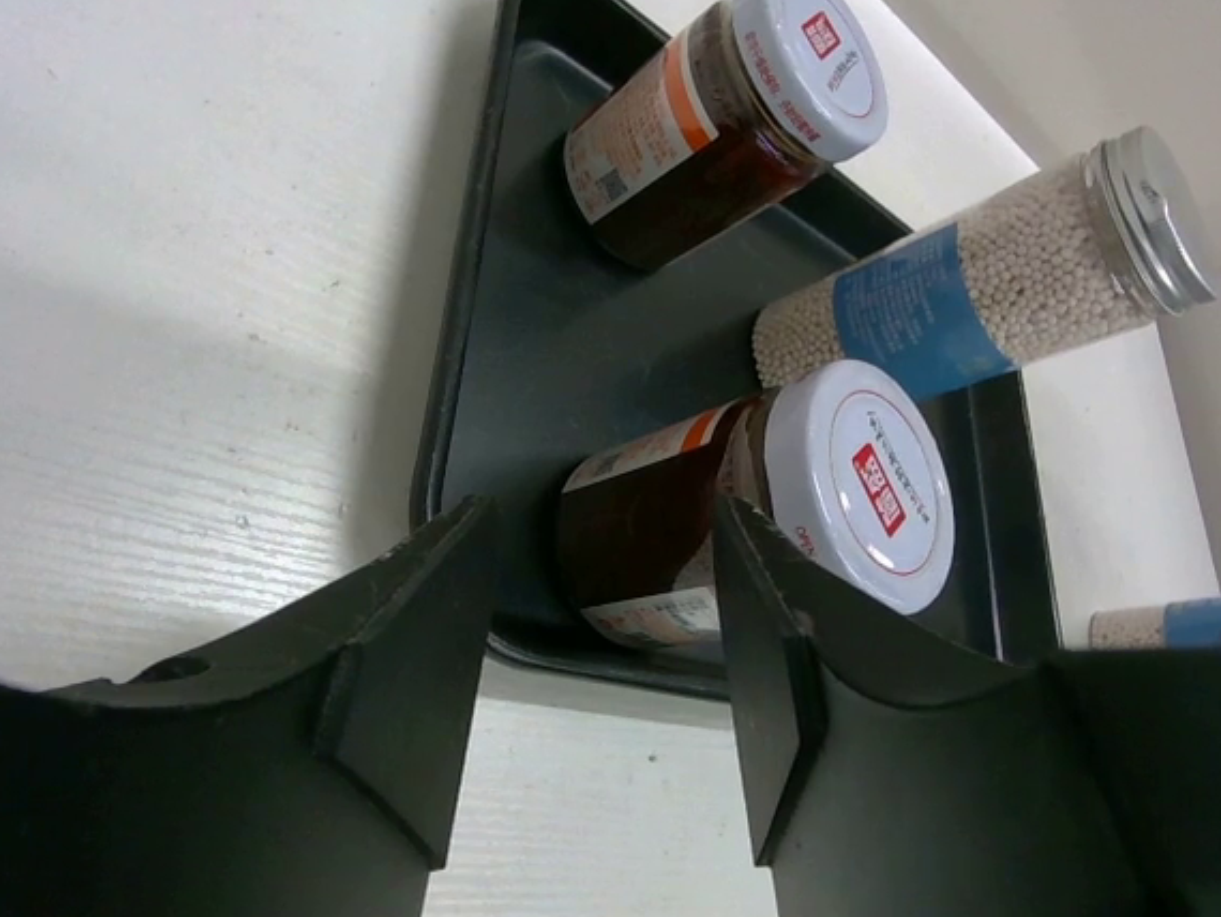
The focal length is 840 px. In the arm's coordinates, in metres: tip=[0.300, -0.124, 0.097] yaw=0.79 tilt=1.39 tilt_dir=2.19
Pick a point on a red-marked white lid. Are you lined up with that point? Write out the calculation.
Red-marked white lid: pixel (808, 61)
Spot straight below the gripper: (380, 596)
Gap right in the image ≈ 0.056 m
Gap up in the image ≈ 0.140 m
Image right, in the arm's axes = (cos(yaw), sin(yaw)) = (cos(0.79), sin(0.79)) = (0.704, 0.710)
Image up, in the arm's axes = (-sin(yaw), cos(yaw)) = (-0.710, 0.704)
Move = gap right × image right + gap up × image up = 0.056 × (0.704, 0.710) + 0.140 × (-0.710, 0.704) = (-0.060, 0.138) m
New position = tip + move = (0.300, -0.124) + (-0.060, 0.138) = (0.240, 0.014) m
Length of the move = √((-0.060)² + 0.138²) = 0.150 m
Lined up (within 0.02 m)? 0.150 ≥ 0.02, so no
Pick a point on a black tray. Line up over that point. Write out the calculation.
Black tray: pixel (575, 354)
Spot straight below the gripper: (380, 596)
Gap right in the image ≈ 0.054 m
Gap up in the image ≈ 0.087 m
Image right, in the arm's axes = (cos(yaw), sin(yaw)) = (cos(0.79), sin(0.79)) = (0.704, 0.710)
Image up, in the arm's axes = (-sin(yaw), cos(yaw)) = (-0.710, 0.704)
Move = gap right × image right + gap up × image up = 0.054 × (0.704, 0.710) + 0.087 × (-0.710, 0.704) = (-0.024, 0.100) m
New position = tip + move = (0.300, -0.124) + (-0.024, 0.100) = (0.276, -0.024) m
Length of the move = √((-0.024)² + 0.100²) = 0.103 m
Lined up to begin with (within 0.02 m)? 0.103 ≥ 0.02, so no
